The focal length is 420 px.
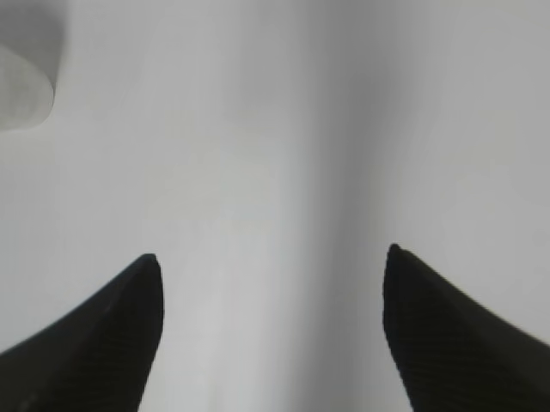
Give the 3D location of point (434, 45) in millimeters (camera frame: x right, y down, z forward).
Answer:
(118, -110, 319)

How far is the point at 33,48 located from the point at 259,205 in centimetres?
20.5

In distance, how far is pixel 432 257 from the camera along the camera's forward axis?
336mm

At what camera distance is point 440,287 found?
9.6cm

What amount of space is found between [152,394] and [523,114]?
0.367 meters

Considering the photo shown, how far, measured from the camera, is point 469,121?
325 millimetres

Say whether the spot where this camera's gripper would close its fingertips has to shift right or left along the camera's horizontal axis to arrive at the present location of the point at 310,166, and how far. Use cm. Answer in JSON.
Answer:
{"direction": "right", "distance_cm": 2.7}

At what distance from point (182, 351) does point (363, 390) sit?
0.150m

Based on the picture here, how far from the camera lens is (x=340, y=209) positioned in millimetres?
332

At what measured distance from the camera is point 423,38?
0.319 meters

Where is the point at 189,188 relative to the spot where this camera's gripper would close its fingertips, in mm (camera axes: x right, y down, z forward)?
(-67, -27, 208)

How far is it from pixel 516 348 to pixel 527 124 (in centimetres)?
30.3

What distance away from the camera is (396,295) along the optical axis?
0.110 metres

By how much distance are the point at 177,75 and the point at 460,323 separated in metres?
0.286

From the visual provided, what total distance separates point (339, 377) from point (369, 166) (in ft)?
0.567

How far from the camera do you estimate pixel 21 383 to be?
0.204ft

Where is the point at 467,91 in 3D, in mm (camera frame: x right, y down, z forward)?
(144, -75, 323)

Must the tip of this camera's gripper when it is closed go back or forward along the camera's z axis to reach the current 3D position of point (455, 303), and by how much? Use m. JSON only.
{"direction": "back", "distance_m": 0.031}

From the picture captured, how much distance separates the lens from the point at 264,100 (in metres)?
0.323

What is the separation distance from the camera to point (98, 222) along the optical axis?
1.088ft

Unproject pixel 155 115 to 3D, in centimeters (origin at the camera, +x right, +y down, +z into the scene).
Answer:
(-9.3, -5.8, 32.4)

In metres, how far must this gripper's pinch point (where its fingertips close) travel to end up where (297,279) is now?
0.221
